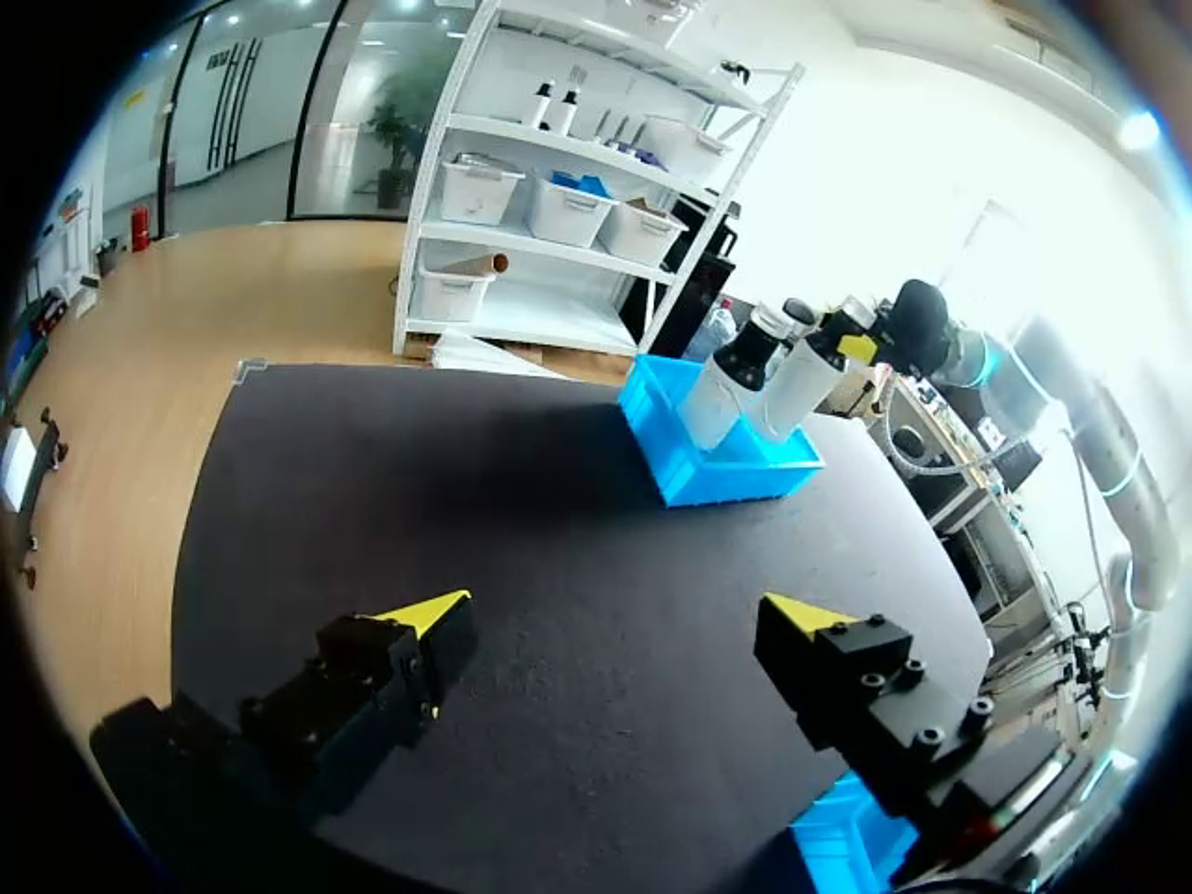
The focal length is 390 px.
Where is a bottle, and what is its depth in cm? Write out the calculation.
Position in the image: (731, 380)
Edges: (711, 357), (757, 393)
Span in pixels = √((757 − 711)² + (393 − 357)²) = 58 px
True span ≈ 5.8 cm
Depth = focal length × true span / span in pixels = 390 × 5.8 / 58 = 39.0 cm
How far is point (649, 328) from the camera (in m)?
1.791
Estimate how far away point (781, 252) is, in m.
2.037
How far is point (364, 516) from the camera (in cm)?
25.6
